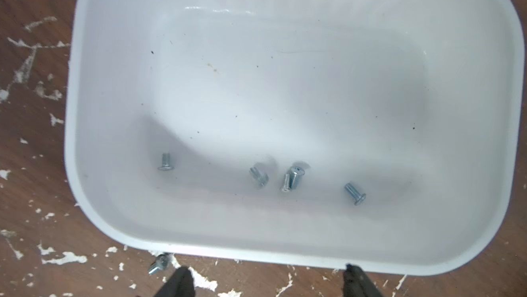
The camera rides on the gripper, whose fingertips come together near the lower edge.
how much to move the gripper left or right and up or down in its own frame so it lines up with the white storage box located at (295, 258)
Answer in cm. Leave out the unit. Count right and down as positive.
1, 4
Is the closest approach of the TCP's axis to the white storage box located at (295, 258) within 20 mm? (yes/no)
No.
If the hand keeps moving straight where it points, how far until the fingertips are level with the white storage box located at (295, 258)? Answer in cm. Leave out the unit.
4
